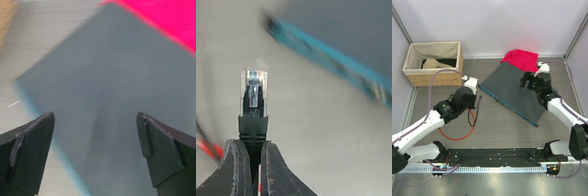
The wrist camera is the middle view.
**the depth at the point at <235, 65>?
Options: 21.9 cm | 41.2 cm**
41.2 cm

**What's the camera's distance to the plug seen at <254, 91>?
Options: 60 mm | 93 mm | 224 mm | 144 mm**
144 mm

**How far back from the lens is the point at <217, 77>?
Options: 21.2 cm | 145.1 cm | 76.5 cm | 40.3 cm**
40.3 cm

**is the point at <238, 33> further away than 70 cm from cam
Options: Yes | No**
No

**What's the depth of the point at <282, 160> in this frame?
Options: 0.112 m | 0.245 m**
0.112 m

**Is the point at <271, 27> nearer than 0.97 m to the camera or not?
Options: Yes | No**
Yes

